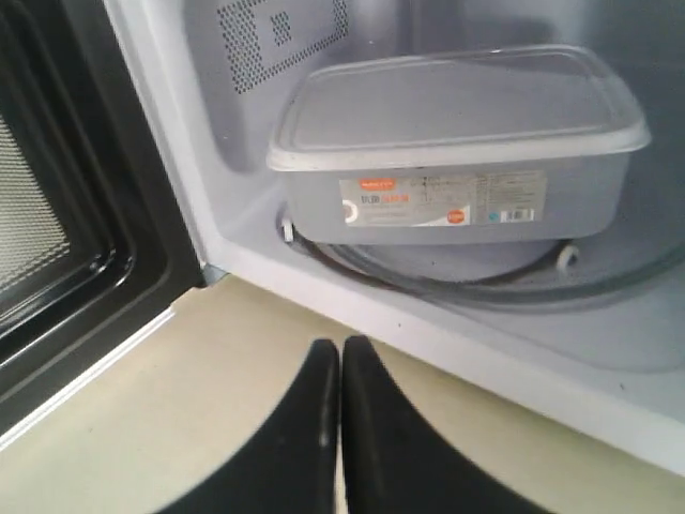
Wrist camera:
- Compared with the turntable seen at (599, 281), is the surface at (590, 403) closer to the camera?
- Yes
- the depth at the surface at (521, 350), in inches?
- Approximately 10 inches.
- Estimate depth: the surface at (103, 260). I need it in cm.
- The depth is 29 centimetres.
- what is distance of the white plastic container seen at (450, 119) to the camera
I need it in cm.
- Roughly 27 centimetres from the viewpoint.
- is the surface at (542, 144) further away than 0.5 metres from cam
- No
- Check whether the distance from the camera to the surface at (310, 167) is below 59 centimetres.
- Yes
